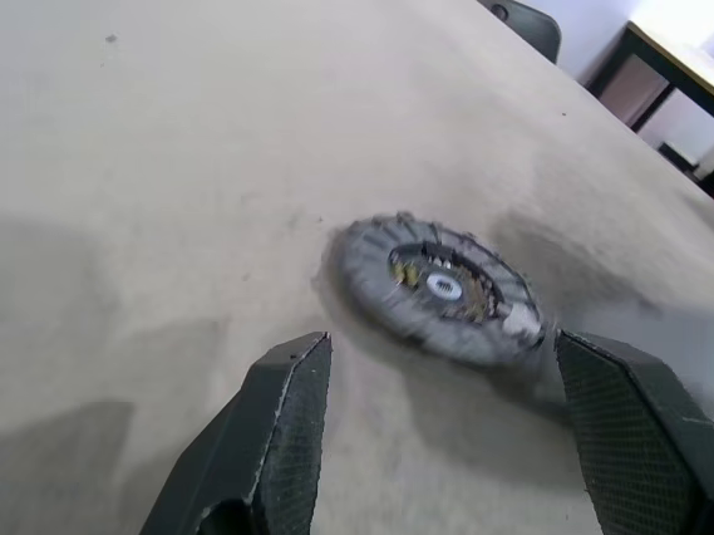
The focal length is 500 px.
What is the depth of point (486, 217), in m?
0.263
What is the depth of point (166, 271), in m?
0.145
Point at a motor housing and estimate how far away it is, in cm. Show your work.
Location: (441, 289)
Edge pixels: (341, 238), (542, 339)
Size in pixels = √((542 - 341)² + (339 - 238)²) = 225 px
Physical size ≈ 8.6 cm
Depth = focal length × physical size / size in pixels = 500 × 8.6 / 225 = 19.1 cm
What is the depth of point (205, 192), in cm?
17.5
